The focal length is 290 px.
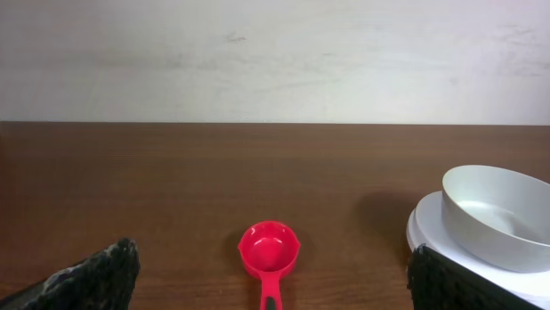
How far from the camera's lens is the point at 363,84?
600 millimetres

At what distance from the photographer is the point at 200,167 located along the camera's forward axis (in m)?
0.467

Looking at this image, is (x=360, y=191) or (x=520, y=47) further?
(x=520, y=47)

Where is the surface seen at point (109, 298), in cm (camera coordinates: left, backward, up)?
(4.7, -8.2, -4.1)

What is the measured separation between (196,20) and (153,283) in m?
0.457

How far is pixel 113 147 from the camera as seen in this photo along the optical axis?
0.519 meters

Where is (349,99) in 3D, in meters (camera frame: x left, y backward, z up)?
(-0.159, -0.616, 0.118)

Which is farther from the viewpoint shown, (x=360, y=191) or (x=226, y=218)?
(x=360, y=191)

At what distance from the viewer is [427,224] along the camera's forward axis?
30.5cm

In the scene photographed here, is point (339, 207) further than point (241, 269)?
Yes

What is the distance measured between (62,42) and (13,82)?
0.459 feet

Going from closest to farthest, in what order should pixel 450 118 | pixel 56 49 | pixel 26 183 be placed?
1. pixel 26 183
2. pixel 56 49
3. pixel 450 118

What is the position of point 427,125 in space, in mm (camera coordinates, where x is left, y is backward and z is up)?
(-346, -647, 67)

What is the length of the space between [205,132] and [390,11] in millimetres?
424

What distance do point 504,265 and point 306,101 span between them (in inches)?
17.55

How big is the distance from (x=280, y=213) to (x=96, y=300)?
305 mm

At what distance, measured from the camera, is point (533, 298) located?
238 millimetres

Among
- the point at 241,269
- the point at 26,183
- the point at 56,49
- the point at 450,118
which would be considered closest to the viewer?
the point at 241,269

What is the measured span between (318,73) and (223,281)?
44.3 cm

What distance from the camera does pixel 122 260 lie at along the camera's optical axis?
0.087 m

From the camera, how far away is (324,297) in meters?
0.269

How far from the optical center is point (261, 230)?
0.306 metres

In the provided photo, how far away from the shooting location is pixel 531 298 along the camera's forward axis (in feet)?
0.782
